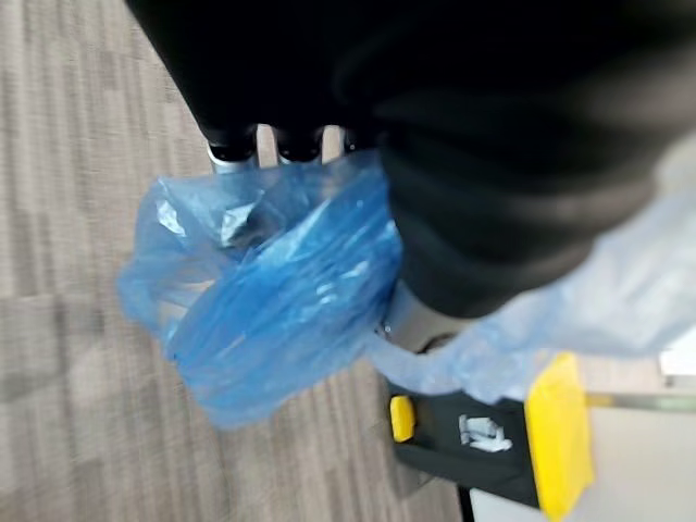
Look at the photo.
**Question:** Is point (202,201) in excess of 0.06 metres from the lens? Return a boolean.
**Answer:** True

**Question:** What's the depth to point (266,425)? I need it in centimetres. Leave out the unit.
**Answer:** 67.0

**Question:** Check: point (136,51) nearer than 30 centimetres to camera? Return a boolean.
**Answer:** False

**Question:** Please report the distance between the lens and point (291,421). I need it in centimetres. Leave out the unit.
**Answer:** 70.7

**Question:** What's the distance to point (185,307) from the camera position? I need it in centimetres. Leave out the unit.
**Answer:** 10.1

